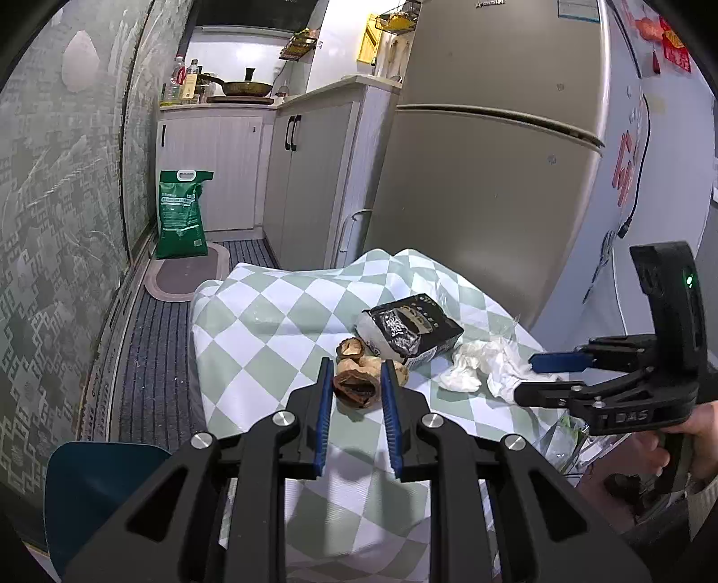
Q1. Guess how far the checked tablecloth at (269, 323) is from the lens. Answer in cm. Answer in JSON.
A1. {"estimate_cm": 19.2}

Q2. Check whether the camera can see a black snack packet. Answer in JSON.
A2. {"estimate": true}

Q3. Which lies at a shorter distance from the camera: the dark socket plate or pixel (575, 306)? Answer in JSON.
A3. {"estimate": null}

Q4. Find the depth of the fridge at (494, 157). Answer in cm. Answer in JSON.
A4. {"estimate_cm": 29.8}

Q5. Pixel (197, 194) is less than 210 cm from camera, true? Answer in JSON.
A5. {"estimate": true}

